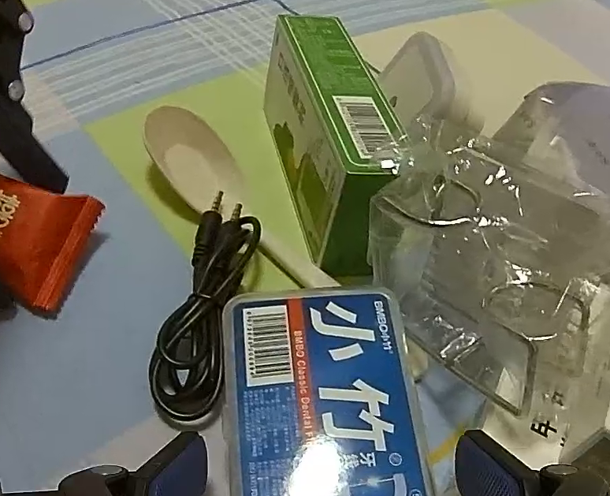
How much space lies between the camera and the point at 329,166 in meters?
0.209

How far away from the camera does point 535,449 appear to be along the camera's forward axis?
170mm

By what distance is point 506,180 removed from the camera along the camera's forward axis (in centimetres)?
17.9

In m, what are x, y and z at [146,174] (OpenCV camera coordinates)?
(-0.071, -0.033, 0.257)

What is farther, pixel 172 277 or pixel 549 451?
pixel 172 277

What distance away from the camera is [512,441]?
0.170 m

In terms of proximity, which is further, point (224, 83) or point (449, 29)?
point (449, 29)

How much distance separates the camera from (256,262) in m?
0.233

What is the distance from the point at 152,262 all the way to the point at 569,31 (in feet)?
1.348

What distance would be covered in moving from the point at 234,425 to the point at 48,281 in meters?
0.095

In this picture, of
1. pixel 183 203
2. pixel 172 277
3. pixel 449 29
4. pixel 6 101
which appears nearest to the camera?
pixel 6 101

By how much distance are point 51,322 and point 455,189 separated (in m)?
0.148

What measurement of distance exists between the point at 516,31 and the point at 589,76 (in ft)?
0.222

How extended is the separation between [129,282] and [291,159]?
88 millimetres

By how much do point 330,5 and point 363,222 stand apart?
244 millimetres

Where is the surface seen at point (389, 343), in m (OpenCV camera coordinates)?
(0.025, 0.028, 0.173)

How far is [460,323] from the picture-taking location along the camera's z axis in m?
0.182

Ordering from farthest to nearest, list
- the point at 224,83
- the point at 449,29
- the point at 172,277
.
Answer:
the point at 449,29 > the point at 224,83 > the point at 172,277

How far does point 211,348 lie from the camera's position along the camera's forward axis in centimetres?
19.1

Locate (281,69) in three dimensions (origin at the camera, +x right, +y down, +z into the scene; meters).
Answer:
(-0.011, -0.082, 0.263)

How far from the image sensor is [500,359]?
175 mm

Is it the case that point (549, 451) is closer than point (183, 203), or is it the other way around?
point (549, 451)

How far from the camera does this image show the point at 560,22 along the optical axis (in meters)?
0.457
